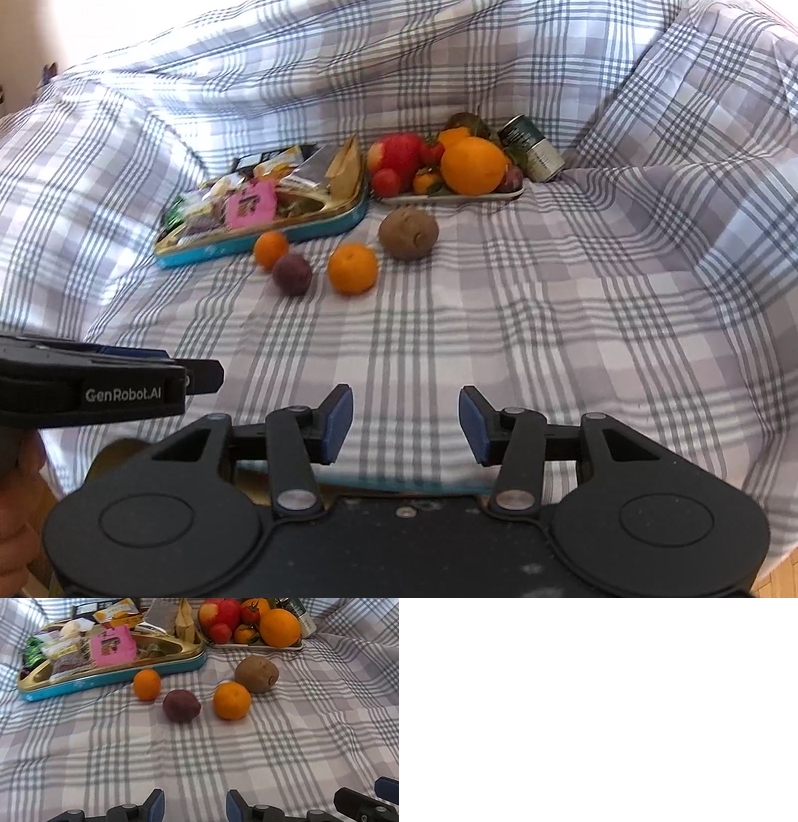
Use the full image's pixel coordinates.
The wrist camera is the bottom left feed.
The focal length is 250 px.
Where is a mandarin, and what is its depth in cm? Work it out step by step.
Pixel: (231, 700)
Endpoints: (227, 720), (236, 681)
Span in pixels = √((236 - 227)² + (720 - 681)²) = 40 px
True span ≈ 4.7 cm
Distance = focal length × true span / span in pixels = 250 × 4.7 / 40 = 29.4 cm
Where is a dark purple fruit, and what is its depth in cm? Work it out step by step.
Pixel: (181, 706)
Endpoints: (173, 690), (189, 723)
Span in pixels = √((189 - 173)² + (723 - 690)²) = 37 px
True span ≈ 4.1 cm
Distance = focal length × true span / span in pixels = 250 × 4.1 / 37 = 27.7 cm
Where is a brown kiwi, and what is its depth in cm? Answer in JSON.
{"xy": [257, 674], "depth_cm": 30.0}
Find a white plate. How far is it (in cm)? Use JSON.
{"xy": [256, 646], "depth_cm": 38.4}
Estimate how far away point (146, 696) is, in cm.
30.2
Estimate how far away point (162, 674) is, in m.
0.338
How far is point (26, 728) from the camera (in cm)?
27.7
